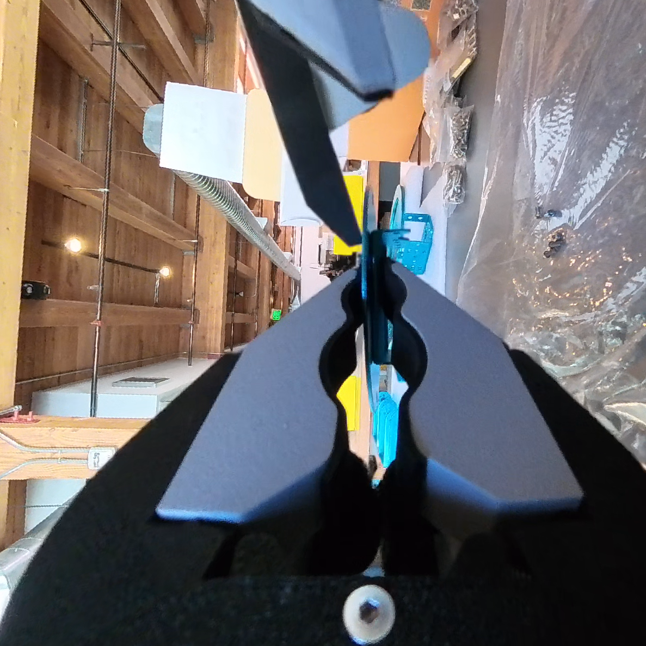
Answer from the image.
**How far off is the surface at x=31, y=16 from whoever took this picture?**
Its depth is about 114 inches.

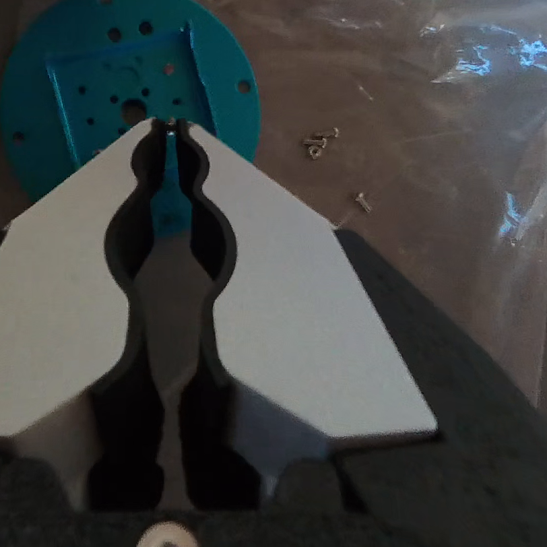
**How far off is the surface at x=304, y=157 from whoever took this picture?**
Its depth is about 7 inches.

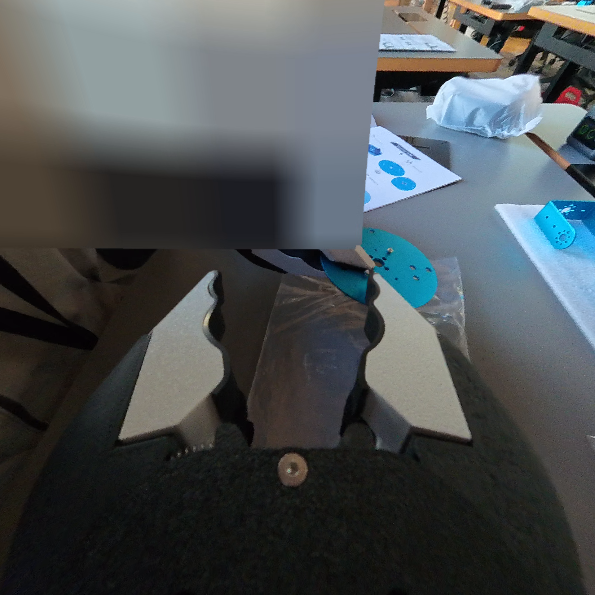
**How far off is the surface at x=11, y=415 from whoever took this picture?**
Its depth is about 7 inches.

